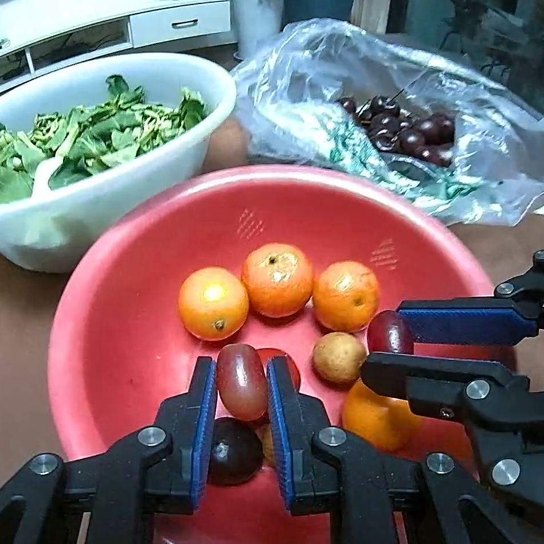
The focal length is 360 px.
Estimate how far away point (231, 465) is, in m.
0.143
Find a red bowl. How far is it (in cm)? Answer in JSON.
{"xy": [122, 352], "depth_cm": 16.6}
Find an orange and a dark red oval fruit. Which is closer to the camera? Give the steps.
Orange: pixel (211, 297), depth ≈ 18.5 cm
Dark red oval fruit: pixel (240, 372), depth ≈ 13.7 cm
Depths: 13.7 < 18.5
Closer to the camera: dark red oval fruit
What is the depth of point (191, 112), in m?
0.255
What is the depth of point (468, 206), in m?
0.215
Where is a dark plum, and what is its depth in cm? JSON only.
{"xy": [237, 456], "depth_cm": 14.5}
